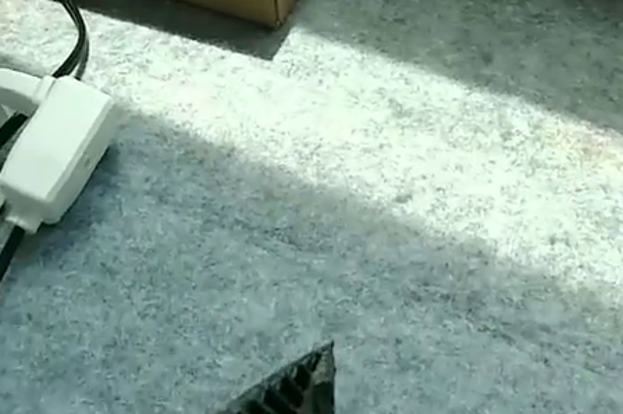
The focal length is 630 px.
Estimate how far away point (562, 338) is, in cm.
22.3
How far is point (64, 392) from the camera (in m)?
0.203
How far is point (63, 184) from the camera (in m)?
0.215
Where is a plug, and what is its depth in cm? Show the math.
Location: (52, 161)
Endpoints: (14, 223), (94, 89)
Apparent span = √((94 - 14)² + (223 - 89)²) = 156 px
Real span ≈ 5.4 cm
Depth = focal length × real span / apparent span = 630 × 5.4 / 156 = 21.8 cm
